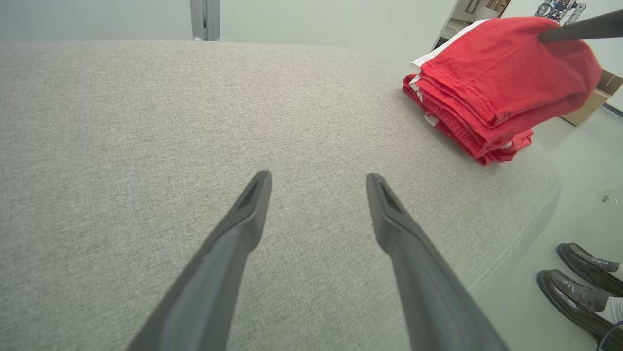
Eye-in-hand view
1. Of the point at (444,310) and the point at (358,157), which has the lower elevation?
the point at (358,157)
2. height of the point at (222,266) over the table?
3.3 inches
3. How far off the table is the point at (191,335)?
3.4 inches
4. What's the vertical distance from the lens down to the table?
6.1 inches
